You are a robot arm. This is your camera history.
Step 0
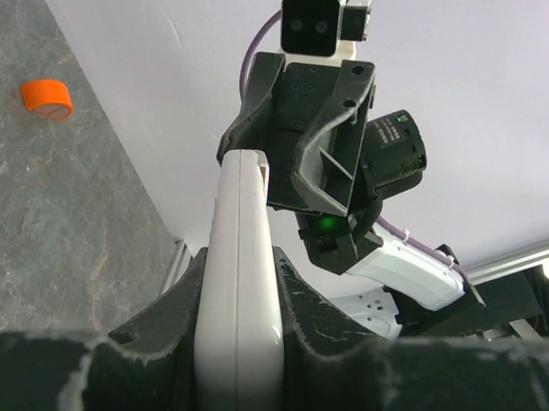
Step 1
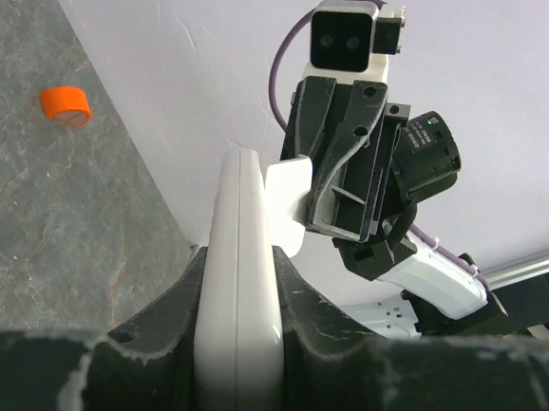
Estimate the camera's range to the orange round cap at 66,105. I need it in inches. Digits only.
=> 19.9
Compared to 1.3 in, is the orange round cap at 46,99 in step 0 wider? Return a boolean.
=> True
